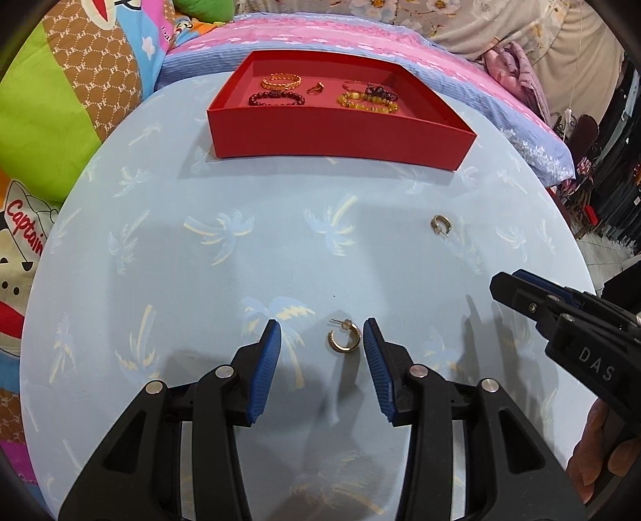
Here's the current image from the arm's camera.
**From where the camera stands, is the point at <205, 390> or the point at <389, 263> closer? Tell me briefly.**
The point at <205, 390>, by the look of it.

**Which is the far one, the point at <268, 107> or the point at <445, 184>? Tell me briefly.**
The point at <445, 184> is more distant.

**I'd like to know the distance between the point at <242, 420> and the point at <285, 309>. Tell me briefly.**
7.8 centimetres

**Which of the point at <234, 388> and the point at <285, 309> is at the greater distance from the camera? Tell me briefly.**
Looks like the point at <285, 309>.

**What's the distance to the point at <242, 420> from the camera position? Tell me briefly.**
Estimated at 6.3 centimetres.

